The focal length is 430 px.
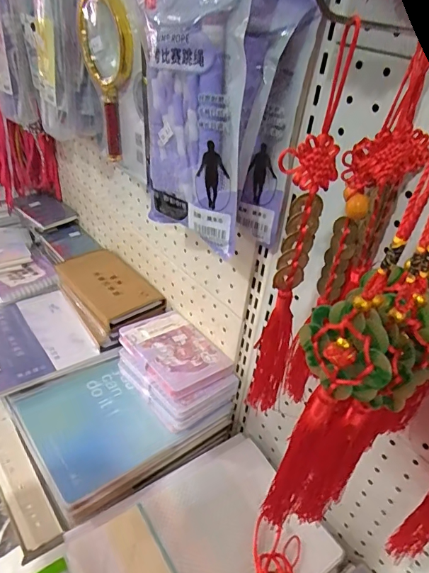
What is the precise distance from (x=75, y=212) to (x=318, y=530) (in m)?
0.697

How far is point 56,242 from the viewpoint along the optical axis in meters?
0.841

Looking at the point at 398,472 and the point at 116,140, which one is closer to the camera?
the point at 398,472

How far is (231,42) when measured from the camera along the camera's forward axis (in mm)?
323

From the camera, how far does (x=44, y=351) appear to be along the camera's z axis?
635 mm

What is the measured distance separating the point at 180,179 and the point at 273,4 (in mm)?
158

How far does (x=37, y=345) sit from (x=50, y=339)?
0.026 m

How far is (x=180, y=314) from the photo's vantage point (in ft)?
2.145

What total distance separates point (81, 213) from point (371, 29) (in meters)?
0.657

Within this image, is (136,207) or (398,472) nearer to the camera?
(398,472)

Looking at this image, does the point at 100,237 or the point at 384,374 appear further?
the point at 100,237

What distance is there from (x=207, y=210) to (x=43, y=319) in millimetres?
438

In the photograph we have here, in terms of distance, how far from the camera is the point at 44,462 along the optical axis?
527 millimetres

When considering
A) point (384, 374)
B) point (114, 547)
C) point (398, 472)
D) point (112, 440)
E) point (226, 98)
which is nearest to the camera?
point (384, 374)

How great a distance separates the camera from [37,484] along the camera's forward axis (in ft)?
1.804

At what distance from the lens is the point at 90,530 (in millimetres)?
482

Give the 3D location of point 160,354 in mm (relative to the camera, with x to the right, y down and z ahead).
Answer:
(-73, 91, 579)

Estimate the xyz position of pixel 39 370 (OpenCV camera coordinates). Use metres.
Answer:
(-0.248, 0.119, 0.607)

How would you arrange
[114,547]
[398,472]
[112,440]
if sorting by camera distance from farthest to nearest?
[112,440] > [114,547] > [398,472]

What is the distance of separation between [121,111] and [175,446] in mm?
420

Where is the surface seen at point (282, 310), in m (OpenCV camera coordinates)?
(0.049, 0.017, 0.309)

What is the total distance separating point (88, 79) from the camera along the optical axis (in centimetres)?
54.7

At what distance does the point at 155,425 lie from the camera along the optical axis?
1.893 feet
